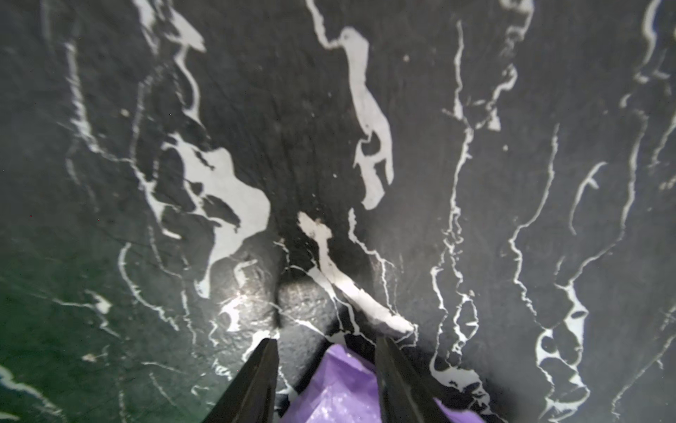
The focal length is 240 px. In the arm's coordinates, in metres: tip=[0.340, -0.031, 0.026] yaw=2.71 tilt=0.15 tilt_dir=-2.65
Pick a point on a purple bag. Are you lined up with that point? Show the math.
Purple bag: pixel (339, 398)
Spot straight below the gripper: (327, 325)
Offset right in the picture ≈ 0.004 m
Offset up in the picture ≈ -0.021 m
Picture right, in the arm's axes = (cos(yaw), sin(yaw)) = (cos(2.71), sin(2.71)) = (-0.908, 0.418)
Picture up, in the arm's axes = (-sin(yaw), cos(yaw)) = (-0.418, -0.908)
Move = offset right × picture right + offset up × picture up = 0.004 × (-0.908, 0.418) + (-0.021) × (-0.418, -0.908) = (0.005, 0.021) m
New position = tip + move = (0.340, -0.031) + (0.005, 0.021) = (0.345, -0.010) m
Distance to move = √(0.005² + 0.021²) = 0.022 m
Lined up (within 0.02 m)? 0.022 ≥ 0.02, so no
